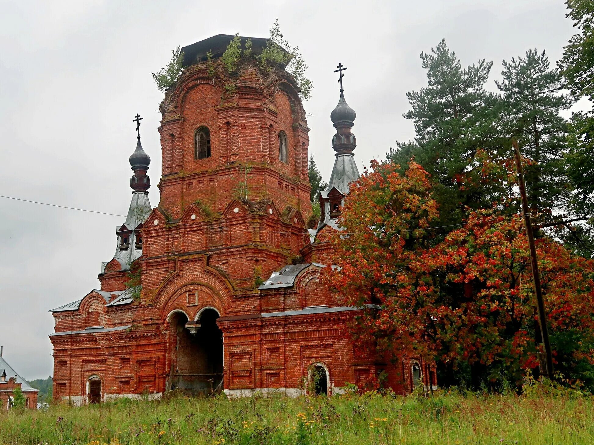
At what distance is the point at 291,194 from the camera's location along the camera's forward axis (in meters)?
24.9

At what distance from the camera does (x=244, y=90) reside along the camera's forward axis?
23674 millimetres

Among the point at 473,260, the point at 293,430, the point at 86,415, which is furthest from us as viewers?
the point at 473,260

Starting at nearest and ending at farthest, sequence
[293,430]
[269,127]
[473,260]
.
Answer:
[293,430] → [473,260] → [269,127]

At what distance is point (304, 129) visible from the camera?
1026 inches

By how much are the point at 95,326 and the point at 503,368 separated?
15.5m

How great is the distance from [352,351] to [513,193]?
6.97m

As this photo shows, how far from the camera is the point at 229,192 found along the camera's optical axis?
22844mm

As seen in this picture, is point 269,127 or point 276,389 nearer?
point 276,389

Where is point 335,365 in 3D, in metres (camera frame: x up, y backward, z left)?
(-4.39, -19.61, -1.19)

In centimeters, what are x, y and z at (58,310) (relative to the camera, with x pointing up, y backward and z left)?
(-364, -2632, 989)

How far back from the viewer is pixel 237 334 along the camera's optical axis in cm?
2113

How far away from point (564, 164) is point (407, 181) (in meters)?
4.16

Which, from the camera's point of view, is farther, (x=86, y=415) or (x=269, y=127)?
(x=269, y=127)

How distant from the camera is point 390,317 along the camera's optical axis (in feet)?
56.4

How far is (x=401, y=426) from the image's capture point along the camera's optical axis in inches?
380

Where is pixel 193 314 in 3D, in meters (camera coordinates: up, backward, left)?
(-3.18, -21.96, 3.56)

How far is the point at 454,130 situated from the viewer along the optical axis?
73.0 feet

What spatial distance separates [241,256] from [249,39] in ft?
28.1

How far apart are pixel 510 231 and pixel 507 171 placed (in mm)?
2274

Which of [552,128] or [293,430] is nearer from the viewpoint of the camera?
[293,430]

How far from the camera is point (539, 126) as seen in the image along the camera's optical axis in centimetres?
2325

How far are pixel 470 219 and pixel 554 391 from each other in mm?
6244
